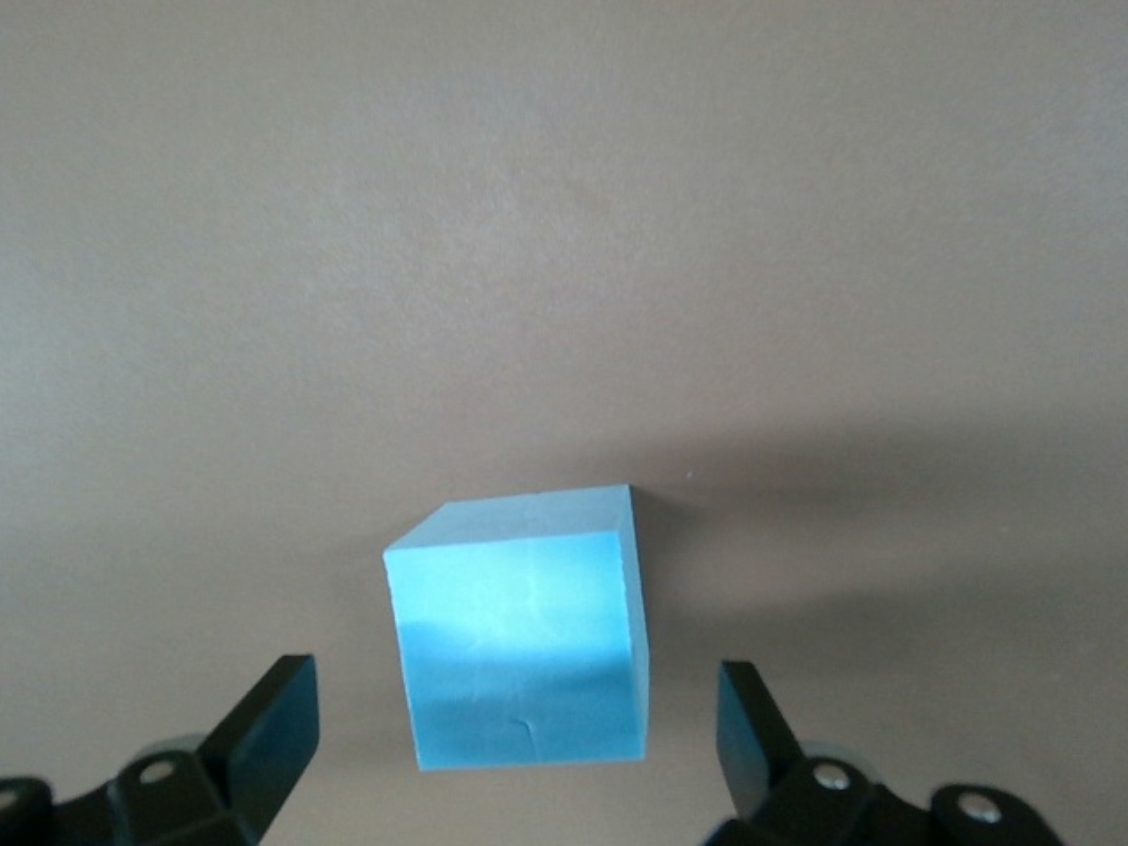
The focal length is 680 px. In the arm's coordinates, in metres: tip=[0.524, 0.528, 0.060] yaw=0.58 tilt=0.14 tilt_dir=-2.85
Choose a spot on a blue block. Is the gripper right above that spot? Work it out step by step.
Blue block: pixel (520, 631)
Going straight down, the gripper lands at: (526, 668)
Gap right in the picture ≈ -0.001 m
Gap up in the picture ≈ 0.009 m
Picture right, in the arm's axes = (cos(yaw), sin(yaw)) = (cos(0.58), sin(0.58)) = (0.836, 0.548)
Picture up, in the arm's axes = (-sin(yaw), cos(yaw)) = (-0.548, 0.836)
Move = gap right × picture right + gap up × picture up = -0.001 × (0.836, 0.548) + 0.009 × (-0.548, 0.836) = (-0.006, 0.007) m
New position = tip + move = (0.524, 0.528) + (-0.006, 0.007) = (0.518, 0.535) m
Length of the move = √((-0.006)² + 0.007²) = 0.009 m
Lined up (within 0.02 m)? 0.009 < 0.02, so yes
